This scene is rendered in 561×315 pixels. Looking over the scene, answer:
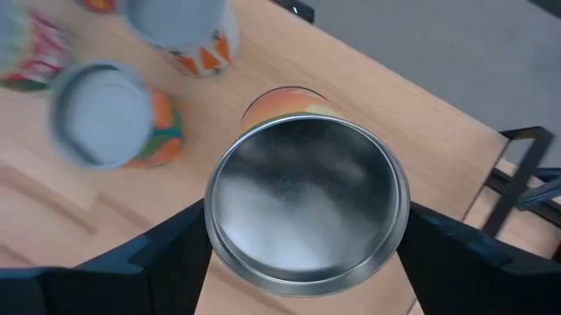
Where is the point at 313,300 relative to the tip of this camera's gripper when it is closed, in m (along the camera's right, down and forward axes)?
(0.015, 0.088, 0.104)

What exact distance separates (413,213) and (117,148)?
161 millimetres

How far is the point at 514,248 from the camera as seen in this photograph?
66 mm

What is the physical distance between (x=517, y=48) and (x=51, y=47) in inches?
64.76

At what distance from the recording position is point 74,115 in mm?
171

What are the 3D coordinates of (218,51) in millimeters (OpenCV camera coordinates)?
(-41, -73, 192)

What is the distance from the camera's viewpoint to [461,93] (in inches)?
48.42

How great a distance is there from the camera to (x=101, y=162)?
0.167 meters

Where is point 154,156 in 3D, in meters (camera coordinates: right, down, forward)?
(-0.083, -0.002, 0.189)

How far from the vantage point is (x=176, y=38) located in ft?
0.562

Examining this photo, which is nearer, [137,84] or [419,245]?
[419,245]

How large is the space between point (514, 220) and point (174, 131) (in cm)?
40.5

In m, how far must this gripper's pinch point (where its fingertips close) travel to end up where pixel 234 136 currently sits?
0.125

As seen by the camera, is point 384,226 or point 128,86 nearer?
point 384,226

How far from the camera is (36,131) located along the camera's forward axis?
0.380 meters

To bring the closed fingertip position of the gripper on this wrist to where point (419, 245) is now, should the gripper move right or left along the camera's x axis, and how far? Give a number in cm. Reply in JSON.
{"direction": "right", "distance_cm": 3.2}

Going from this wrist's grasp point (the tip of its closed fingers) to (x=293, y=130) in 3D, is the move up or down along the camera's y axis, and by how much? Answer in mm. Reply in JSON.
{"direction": "up", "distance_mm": 27}

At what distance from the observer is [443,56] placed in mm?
1236

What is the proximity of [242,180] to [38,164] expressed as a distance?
1.374ft

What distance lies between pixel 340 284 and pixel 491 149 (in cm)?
19.0

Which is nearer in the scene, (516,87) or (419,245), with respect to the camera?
(419,245)

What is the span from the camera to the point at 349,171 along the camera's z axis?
0.312ft

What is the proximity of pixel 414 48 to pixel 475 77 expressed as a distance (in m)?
0.294

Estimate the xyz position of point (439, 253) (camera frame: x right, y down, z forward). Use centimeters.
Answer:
(4.3, 2.5, 7.6)

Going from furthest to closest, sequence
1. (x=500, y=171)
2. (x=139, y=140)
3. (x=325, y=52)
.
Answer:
(x=500, y=171), (x=325, y=52), (x=139, y=140)

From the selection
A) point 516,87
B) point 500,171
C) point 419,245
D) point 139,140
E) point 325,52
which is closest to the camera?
point 419,245

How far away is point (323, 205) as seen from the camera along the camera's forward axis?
0.321ft
